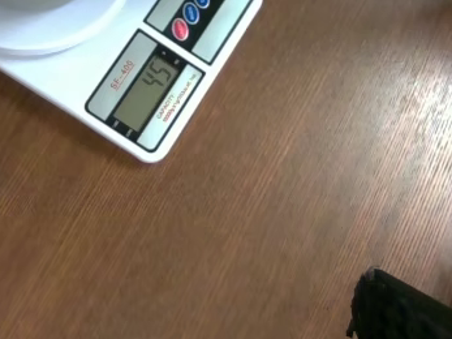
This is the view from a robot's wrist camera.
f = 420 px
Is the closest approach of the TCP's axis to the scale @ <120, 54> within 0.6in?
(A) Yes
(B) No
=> (B) No
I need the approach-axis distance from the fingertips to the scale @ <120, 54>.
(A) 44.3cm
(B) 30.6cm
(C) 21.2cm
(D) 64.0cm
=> (C) 21.2cm
